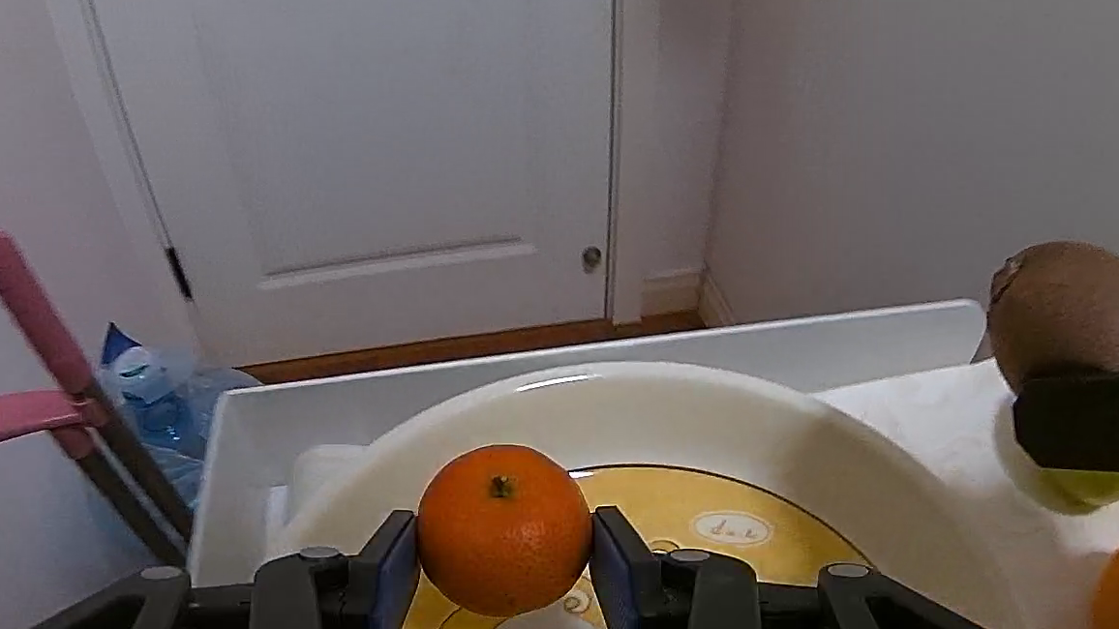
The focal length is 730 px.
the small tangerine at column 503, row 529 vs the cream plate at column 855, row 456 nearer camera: The small tangerine.
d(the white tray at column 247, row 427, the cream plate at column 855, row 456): 16.8 cm.
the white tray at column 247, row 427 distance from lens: 19.2 cm.
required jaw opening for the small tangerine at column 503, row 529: 3.3 cm.
